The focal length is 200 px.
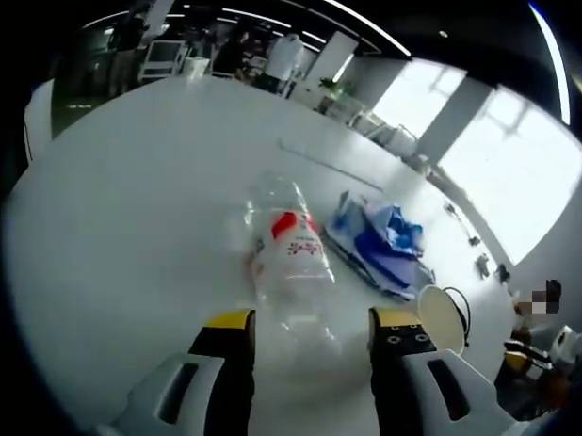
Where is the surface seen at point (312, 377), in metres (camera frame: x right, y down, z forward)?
(0.014, 0.124, 0.120)

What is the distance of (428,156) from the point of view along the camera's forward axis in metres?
2.382

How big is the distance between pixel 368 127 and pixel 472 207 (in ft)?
6.582

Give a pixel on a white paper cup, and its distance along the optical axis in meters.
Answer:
(442, 318), 0.120 meters

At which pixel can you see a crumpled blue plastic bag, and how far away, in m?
[384,239], 0.251 m

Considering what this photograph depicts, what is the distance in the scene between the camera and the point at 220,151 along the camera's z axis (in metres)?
0.286

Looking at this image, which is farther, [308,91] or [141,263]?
[308,91]

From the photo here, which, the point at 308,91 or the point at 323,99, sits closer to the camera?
the point at 308,91

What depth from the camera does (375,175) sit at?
0.540 meters

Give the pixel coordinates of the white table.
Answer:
(127, 210)

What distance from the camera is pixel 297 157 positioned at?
1.247ft

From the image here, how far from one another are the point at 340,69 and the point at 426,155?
3687mm

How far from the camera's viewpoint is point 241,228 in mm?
201

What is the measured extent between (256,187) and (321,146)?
0.309m

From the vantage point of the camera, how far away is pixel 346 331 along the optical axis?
162mm

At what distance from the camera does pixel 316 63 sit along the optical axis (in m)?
4.130

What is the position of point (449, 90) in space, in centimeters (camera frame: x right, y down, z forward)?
(249.3, -212.9, 196.0)

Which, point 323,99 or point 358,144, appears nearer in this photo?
point 358,144

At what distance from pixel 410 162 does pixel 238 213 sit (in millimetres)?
2367

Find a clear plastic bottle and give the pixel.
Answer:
[289,257]

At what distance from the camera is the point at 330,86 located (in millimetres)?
2830
